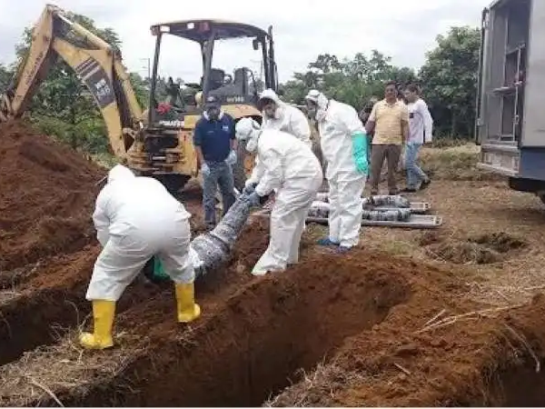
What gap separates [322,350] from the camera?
5487mm

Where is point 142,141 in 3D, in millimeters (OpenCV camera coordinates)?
(-1972, -956, 10385)

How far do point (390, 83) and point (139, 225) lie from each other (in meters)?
6.14

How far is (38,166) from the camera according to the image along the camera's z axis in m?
9.84

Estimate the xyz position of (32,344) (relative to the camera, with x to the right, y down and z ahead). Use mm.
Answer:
(-2053, 1192, 5826)

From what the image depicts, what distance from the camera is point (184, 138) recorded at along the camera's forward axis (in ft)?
33.5

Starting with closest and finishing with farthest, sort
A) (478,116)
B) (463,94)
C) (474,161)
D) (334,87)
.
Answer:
(478,116) < (474,161) < (463,94) < (334,87)

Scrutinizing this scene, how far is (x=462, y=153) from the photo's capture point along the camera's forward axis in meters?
14.4

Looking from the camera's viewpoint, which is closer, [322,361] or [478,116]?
[322,361]

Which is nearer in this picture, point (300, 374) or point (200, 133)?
point (300, 374)

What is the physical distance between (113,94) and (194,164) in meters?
1.73

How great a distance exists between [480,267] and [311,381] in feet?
10.5

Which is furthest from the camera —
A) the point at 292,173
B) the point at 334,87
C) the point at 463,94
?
the point at 334,87

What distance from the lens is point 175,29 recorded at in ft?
34.4

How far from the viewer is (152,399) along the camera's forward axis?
4.81 metres

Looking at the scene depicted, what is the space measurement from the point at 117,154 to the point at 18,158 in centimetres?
167

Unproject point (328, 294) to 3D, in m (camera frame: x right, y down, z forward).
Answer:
(0.47, 0.76, 5.82)

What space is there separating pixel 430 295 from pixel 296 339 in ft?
4.01

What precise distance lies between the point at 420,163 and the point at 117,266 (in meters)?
10.4

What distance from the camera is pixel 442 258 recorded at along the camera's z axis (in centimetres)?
701

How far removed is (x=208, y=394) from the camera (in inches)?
203

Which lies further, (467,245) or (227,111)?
(227,111)

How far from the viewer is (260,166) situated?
21.4ft
